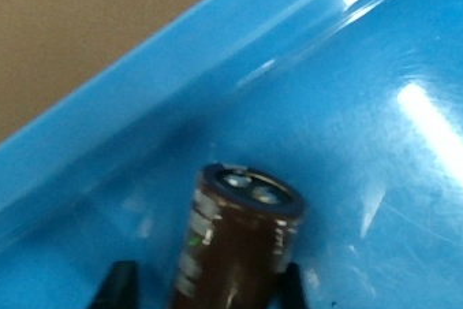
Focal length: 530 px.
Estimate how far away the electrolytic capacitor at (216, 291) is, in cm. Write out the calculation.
Actual size ≈ 2.3 cm
Endpoints: (175, 280), (266, 305)
Size in the image = √((266 - 175)² + (305 - 280)²) = 94 px
Distance = focal length × actual size / size in the image = 530 × 2.3 / 94 = 13.0 cm
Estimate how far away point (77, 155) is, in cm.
12.3
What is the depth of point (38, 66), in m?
0.15
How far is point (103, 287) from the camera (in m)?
0.14
